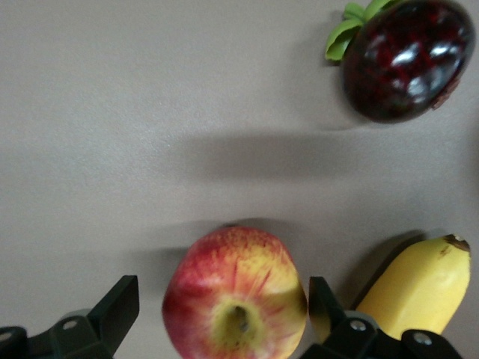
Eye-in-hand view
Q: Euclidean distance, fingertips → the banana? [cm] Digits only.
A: 11.0
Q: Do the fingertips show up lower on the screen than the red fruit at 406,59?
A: yes
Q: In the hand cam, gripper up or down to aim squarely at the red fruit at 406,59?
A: up
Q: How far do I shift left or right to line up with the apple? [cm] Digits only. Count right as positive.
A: +0.7
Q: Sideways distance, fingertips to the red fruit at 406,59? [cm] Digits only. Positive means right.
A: +8.7
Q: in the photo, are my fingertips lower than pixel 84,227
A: yes
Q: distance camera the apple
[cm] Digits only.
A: 13.1
